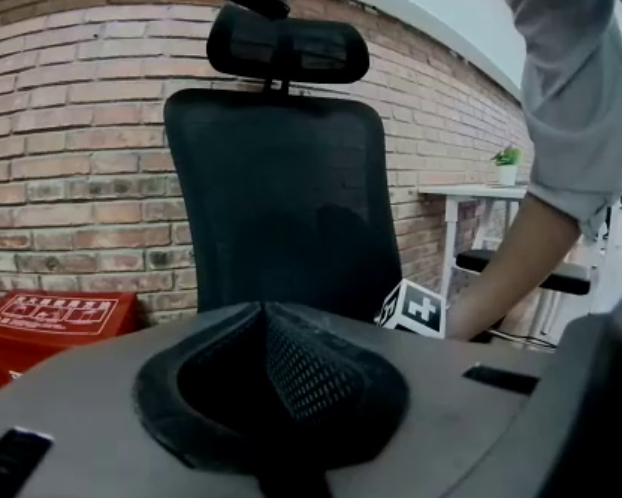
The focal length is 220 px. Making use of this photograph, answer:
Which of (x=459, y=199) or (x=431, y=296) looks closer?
(x=431, y=296)

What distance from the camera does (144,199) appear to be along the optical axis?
422 mm

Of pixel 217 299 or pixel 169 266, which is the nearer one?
pixel 217 299

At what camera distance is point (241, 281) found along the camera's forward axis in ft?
1.287

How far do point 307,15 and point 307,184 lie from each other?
59.5 centimetres

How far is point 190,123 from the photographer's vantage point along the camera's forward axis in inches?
13.39

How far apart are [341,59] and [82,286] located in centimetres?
84.4

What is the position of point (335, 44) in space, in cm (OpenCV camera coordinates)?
(8.0, -45.1, 38.4)

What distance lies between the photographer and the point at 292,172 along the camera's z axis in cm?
43.7

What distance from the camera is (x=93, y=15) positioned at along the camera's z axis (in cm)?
19.8

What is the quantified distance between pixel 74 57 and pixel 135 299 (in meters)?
0.640

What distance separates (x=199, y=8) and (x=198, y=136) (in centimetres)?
43.4

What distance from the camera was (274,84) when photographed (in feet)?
1.574

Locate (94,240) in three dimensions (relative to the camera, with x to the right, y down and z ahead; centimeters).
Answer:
(-49.7, 0.8, 38.6)

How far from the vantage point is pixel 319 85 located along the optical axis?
0.559m

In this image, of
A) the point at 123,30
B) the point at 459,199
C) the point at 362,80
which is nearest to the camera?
the point at 123,30

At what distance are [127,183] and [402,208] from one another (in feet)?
2.905

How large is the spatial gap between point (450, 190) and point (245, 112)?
730mm

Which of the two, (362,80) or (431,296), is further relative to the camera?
(362,80)

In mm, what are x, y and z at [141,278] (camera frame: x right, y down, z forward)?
(-405, 94, 464)

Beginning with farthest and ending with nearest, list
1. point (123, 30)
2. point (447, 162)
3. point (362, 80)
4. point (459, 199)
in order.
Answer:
point (447, 162)
point (459, 199)
point (362, 80)
point (123, 30)

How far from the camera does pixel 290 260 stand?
43.6 cm

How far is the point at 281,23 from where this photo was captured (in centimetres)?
32.9
